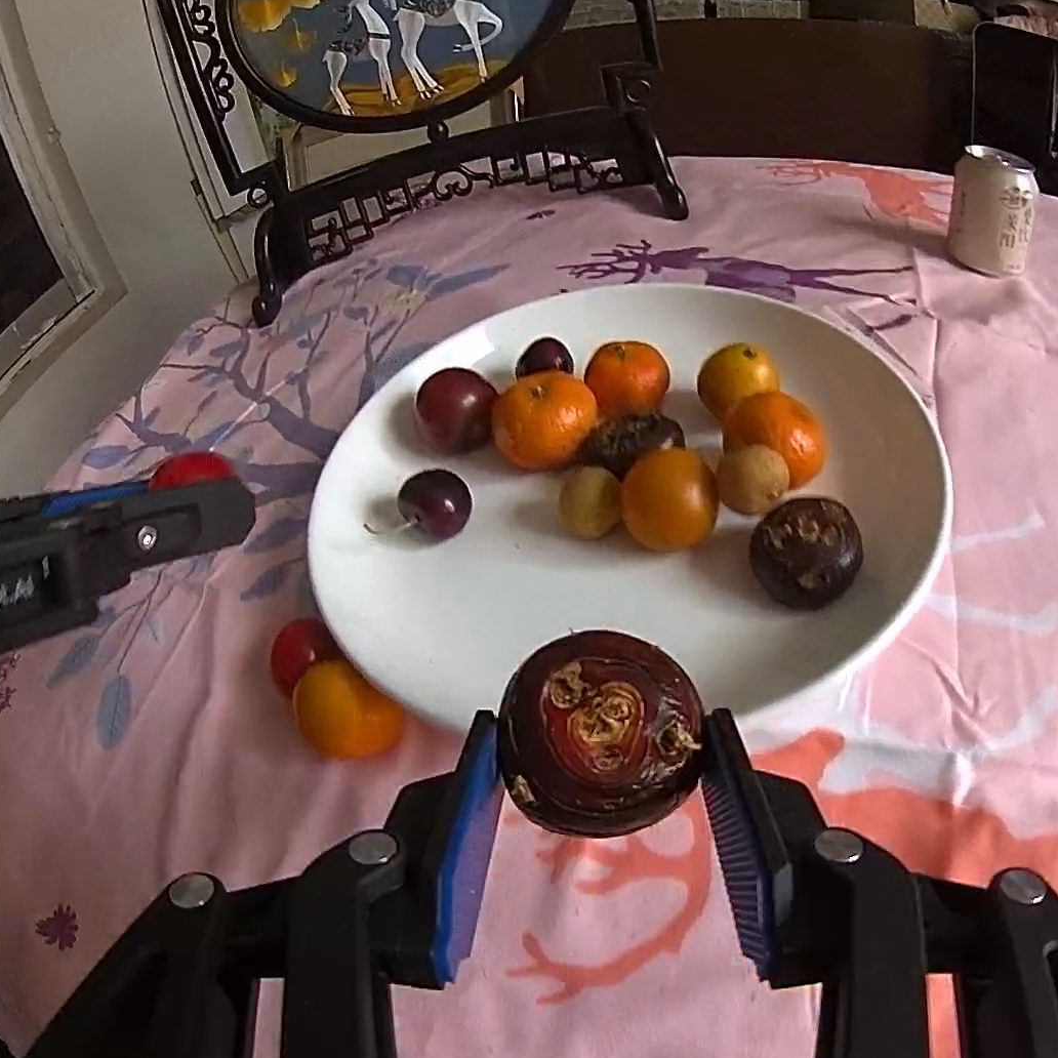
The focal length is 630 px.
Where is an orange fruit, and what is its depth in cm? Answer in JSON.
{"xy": [544, 415], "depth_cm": 25.0}
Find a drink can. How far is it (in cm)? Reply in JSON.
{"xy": [994, 189], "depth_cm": 31.1}
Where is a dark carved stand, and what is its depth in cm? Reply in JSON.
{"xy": [607, 147], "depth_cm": 47.5}
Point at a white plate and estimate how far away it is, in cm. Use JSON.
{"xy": [437, 623], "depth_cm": 23.0}
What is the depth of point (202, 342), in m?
0.469
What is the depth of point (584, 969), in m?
0.156
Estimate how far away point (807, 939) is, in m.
0.065
